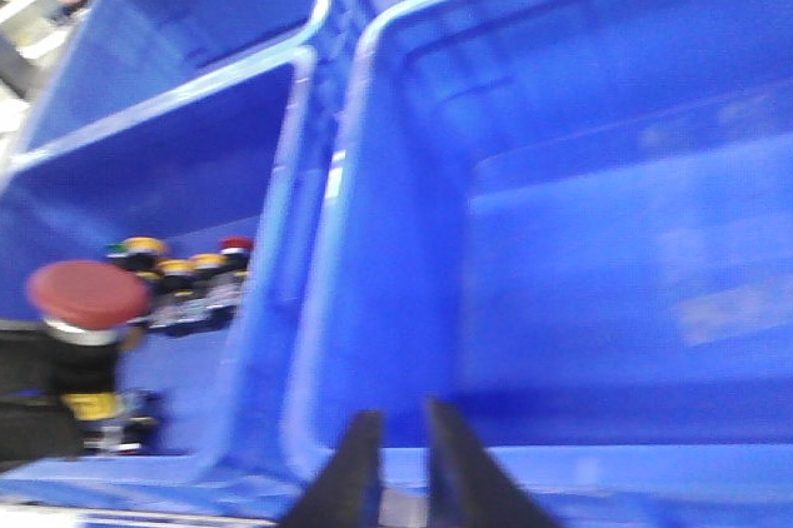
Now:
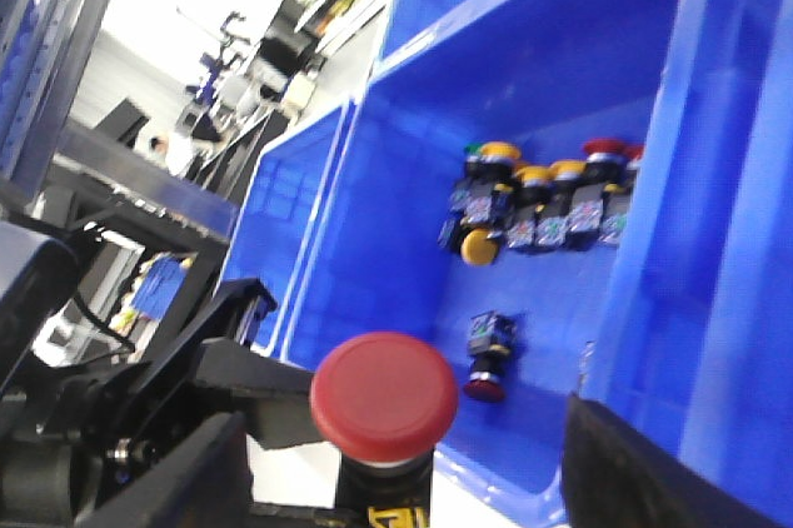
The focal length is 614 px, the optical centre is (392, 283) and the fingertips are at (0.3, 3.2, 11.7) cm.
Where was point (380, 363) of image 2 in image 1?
[85, 275]
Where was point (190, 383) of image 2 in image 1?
out of view
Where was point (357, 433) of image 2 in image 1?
[71, 307]
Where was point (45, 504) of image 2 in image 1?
out of view
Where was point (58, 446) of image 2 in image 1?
out of view
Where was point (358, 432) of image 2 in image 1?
[71, 306]
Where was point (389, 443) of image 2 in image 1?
[93, 314]
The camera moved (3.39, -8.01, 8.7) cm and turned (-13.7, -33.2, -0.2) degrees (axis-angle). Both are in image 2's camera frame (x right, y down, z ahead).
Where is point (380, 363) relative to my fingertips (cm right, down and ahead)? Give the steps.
Same point in image 1: (85, 275)
Lens distortion: small
Corrected for the turn = (85, 275) rotated by (13.7, 33.2, 0.2) degrees = (462, 129)
Parallax in y = 129 - 363 = -234 px
Pixels from centre = 129 - 283 = -154 px
Depth = (focal length * move down - pixels from centre * move ahead) / parallax = (614 * (-8.01) - (-154) * 8.7) / (-234) = (-4918.14 - (-1339.8)) / (-234) = -3578.34 / (-234) = 15.3 cm
Right of the camera = (x - centre x) * depth / focal length = (380 - 392) * 15.3 / 614 = -0.3 cm
Down from the camera = (y - centre y) * depth / focal length = (363 - 283) * 15.3 / 614 = 2.0 cm
From the fingertips = (right, down, depth) - fingertips = (-0.3, 2.0, 15.3) - (0.3, 3.2, 11.7) = (-0.6, -1.2, 3.6) cm
Between the fingers? no
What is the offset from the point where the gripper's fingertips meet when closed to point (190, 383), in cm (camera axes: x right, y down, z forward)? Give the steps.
Same point in image 1: out of view, so can't triangulate
Depth by eye ≈ 21.7 cm
Right of the camera = (x - centre x) * depth / focal length = (190 - 392) * 21.7 / 614 = -7.1 cm
Down from the camera = (y - centre y) * depth / focal length = (383 - 283) * 21.7 / 614 = 3.5 cm
From the fingertips = (right, down, depth) - fingertips = (-7.1, 3.5, 21.7) - (0.3, 3.2, 11.7) = (-7.4, 0.3, 10.0) cm
Between the fingers? no
